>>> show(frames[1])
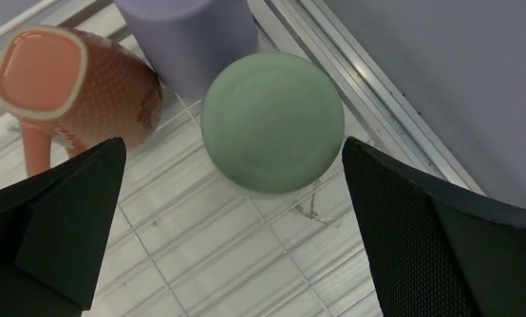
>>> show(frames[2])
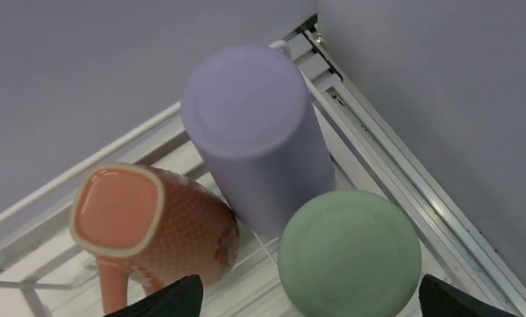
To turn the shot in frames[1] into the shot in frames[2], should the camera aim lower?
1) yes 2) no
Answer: 2
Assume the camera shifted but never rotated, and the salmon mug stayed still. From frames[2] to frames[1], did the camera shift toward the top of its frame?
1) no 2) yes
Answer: 1
